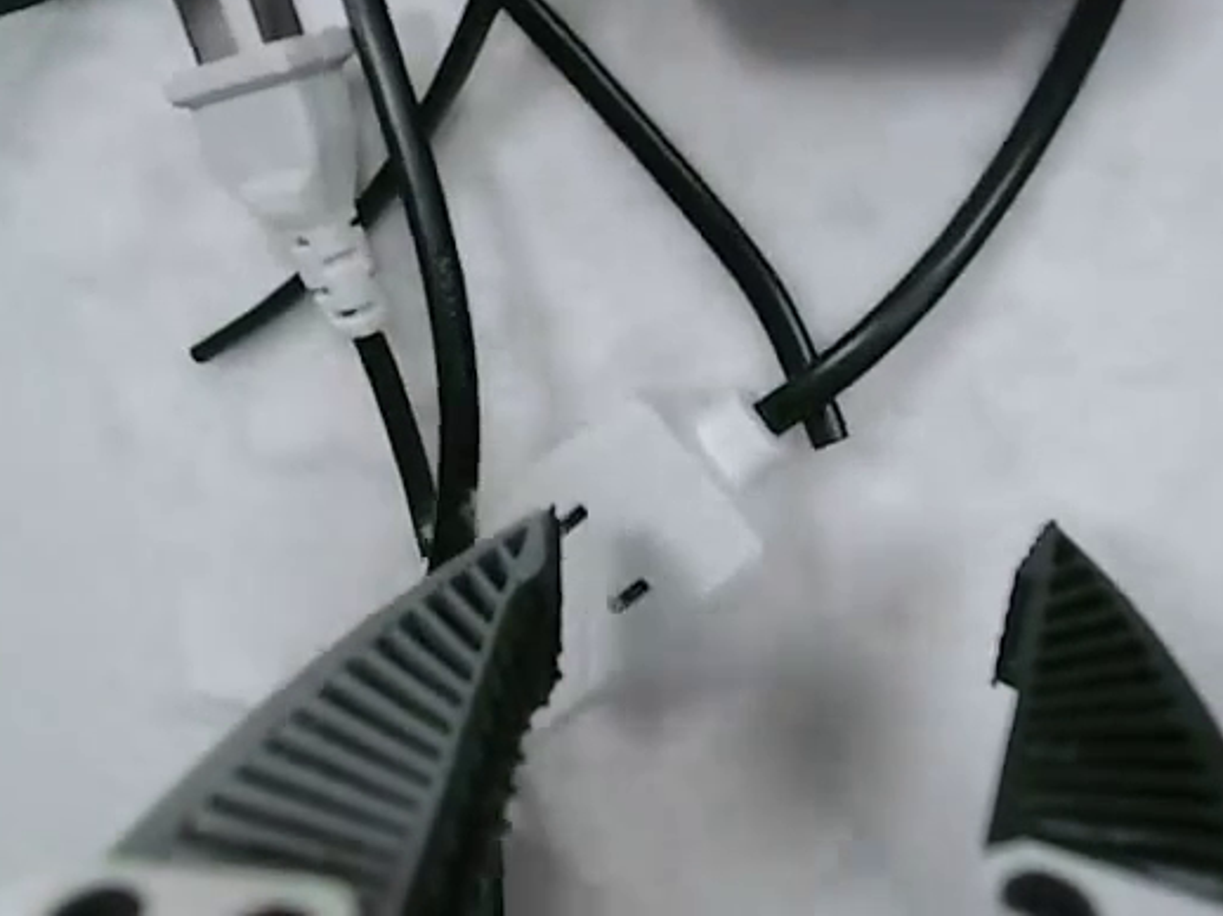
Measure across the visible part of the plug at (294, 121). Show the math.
True size: about 1.9 cm
Endpoints: (199, 133), (352, 114)
Size in the image = sqrt((352 - 199)^2 + (133 - 114)^2) = 154 px
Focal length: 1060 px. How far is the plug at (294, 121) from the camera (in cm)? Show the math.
Distance from the camera = focal length * true size / size in the image = 1060 * 1.9 / 154 = 13.1 cm
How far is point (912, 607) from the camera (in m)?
0.152
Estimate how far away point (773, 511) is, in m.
0.153
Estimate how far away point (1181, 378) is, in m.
0.133
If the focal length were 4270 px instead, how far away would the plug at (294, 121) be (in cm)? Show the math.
Distance from the camera = focal length * true size / size in the image = 4270 * 1.9 / 154 = 52.7 cm
